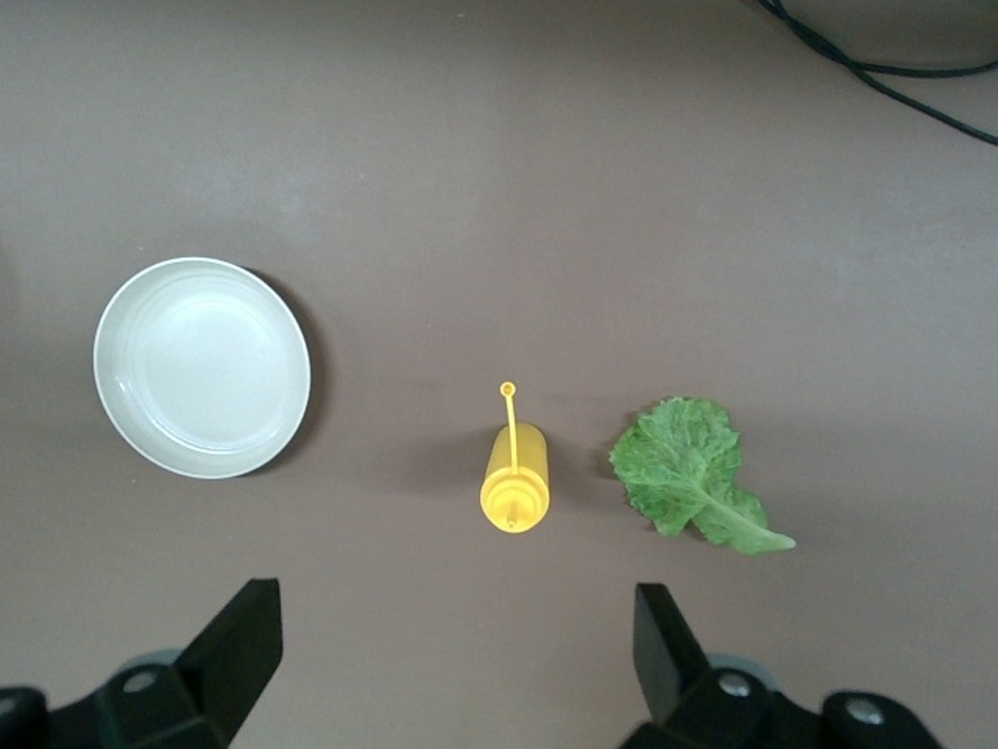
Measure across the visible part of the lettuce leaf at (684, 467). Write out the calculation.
Real span ≈ 13.7 cm
Endpoints: (653, 407), (723, 543)
Span in pixels = sqrt((723 - 653)^2 + (543 - 407)^2) = 153 px
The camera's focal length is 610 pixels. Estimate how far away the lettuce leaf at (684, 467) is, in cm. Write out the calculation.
Depth = focal length * real span / span in pixels = 610 * 13.7 / 153 = 54.6 cm
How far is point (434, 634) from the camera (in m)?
0.59
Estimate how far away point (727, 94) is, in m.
0.50
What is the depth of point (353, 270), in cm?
53.7
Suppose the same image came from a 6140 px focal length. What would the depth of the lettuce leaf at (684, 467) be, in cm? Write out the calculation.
Depth = focal length * real span / span in pixels = 6140 * 13.7 / 153 = 549.8 cm
